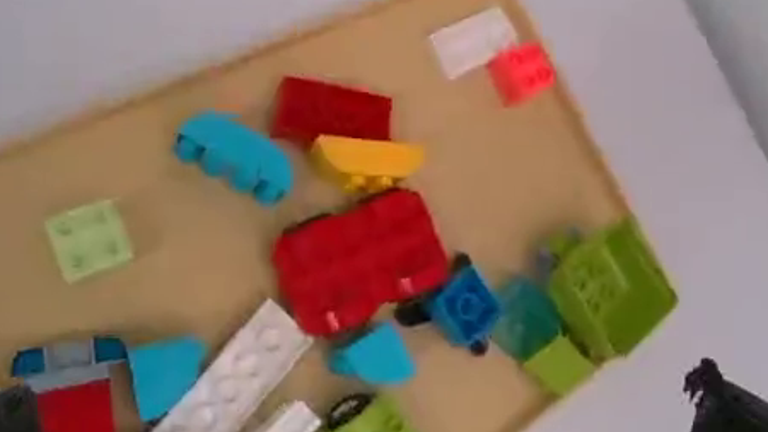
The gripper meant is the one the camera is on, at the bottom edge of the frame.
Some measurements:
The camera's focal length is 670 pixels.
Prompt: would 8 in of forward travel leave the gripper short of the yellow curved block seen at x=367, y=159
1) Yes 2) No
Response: 1) Yes

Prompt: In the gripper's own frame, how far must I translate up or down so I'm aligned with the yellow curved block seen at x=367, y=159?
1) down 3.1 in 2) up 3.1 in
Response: 1) down 3.1 in

